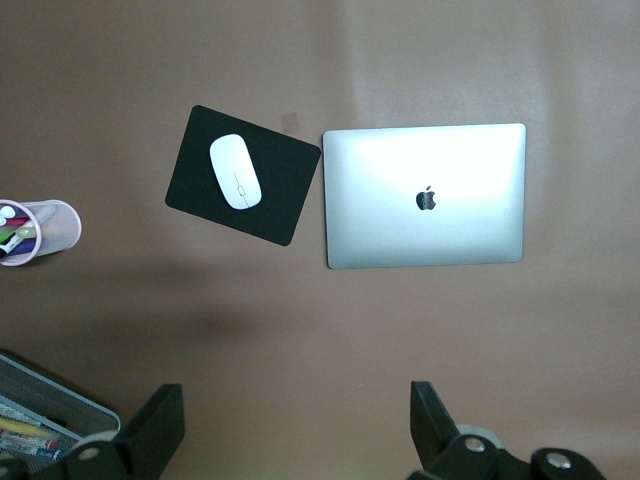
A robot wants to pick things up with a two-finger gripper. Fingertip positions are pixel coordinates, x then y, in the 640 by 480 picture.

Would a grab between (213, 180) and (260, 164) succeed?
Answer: Yes

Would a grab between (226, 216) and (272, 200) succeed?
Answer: No

